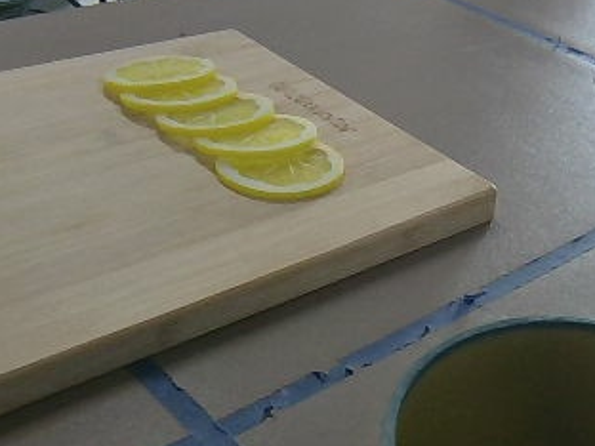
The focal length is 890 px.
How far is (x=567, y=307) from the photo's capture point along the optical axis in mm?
360

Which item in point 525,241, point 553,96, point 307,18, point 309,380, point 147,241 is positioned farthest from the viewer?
point 307,18

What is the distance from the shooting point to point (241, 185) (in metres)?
0.404

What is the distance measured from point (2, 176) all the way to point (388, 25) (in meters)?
0.323

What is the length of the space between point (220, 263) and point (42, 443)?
0.098m

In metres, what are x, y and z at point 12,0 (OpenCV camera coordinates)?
(-0.262, -0.204, 0.899)

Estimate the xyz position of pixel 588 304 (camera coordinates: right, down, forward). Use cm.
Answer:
(12.2, 3.4, 36.2)

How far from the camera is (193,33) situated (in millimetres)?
617

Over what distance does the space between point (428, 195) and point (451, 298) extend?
0.061 metres

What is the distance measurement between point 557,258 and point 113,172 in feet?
0.672

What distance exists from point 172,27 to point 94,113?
169 millimetres

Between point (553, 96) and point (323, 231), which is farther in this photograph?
point (553, 96)

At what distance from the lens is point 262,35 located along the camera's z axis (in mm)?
620

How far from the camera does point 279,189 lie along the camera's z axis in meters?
0.401

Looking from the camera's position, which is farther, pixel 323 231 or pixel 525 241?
pixel 525 241

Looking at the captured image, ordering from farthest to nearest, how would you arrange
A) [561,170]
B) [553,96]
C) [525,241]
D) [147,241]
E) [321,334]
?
[553,96]
[561,170]
[525,241]
[147,241]
[321,334]

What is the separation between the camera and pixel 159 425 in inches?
11.88

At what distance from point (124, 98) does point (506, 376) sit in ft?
1.057

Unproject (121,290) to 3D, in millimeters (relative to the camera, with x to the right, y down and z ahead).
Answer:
(-65, 26, 343)

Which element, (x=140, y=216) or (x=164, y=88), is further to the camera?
(x=164, y=88)

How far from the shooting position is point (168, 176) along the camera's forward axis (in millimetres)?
418

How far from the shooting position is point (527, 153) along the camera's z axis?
48.2cm

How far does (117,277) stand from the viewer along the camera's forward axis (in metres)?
0.350
